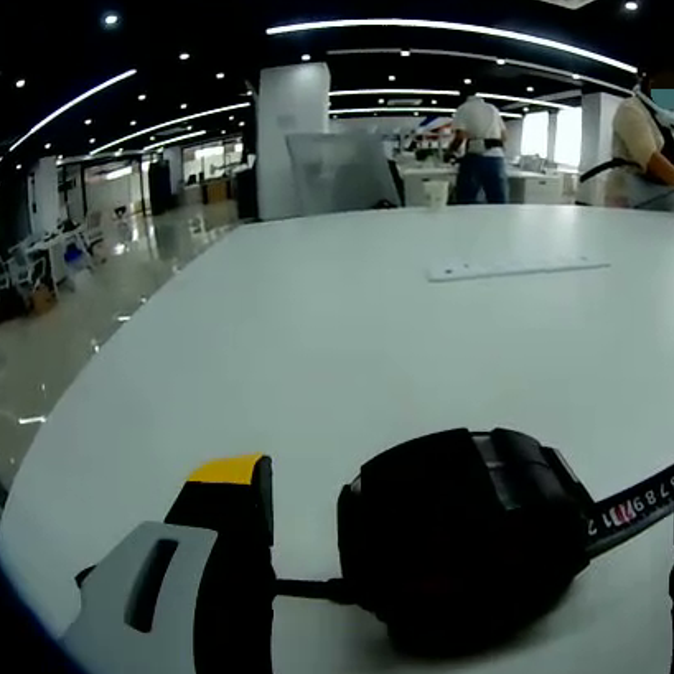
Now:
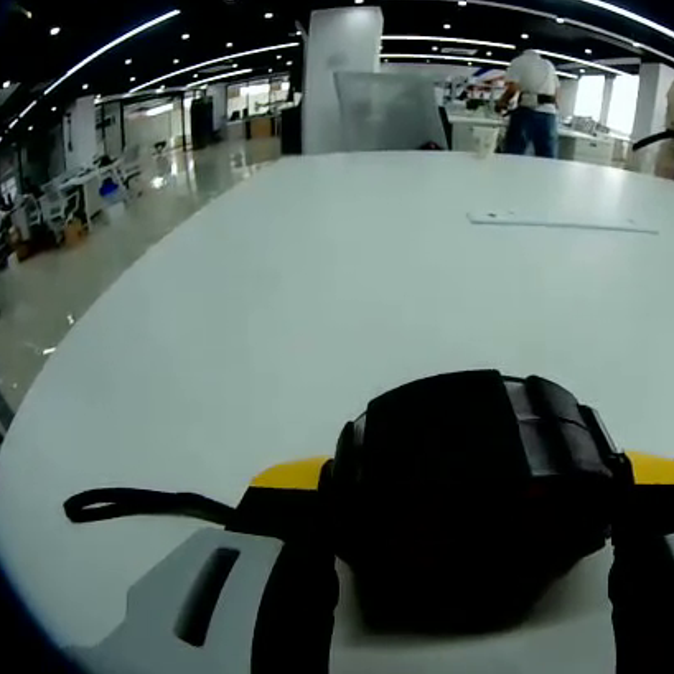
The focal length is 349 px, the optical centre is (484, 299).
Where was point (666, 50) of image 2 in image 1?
[606, 78]
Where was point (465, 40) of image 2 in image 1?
[410, 90]
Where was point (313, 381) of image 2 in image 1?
[302, 449]
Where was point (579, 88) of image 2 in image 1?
[524, 126]
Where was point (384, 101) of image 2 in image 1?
[336, 161]
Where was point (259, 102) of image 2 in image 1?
[214, 165]
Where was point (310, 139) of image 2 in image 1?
[266, 202]
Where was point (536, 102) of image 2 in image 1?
[483, 148]
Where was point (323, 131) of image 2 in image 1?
[278, 193]
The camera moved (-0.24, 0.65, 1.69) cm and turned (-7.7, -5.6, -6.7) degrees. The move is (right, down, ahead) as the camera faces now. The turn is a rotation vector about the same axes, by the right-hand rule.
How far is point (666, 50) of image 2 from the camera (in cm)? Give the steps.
In image 1: (606, 78)
Lens distortion: too large to triangulate
Depth by eye ≈ 394.1 cm
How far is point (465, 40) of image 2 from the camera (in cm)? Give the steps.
In image 1: (410, 90)
Lens distortion: too large to triangulate
Depth by eye ≈ 519.9 cm
